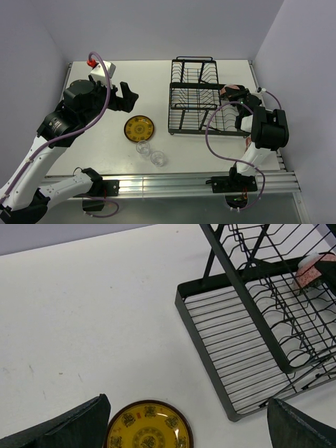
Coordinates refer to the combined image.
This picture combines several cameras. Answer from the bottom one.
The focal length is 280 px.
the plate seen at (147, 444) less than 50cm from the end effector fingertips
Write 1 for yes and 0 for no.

1

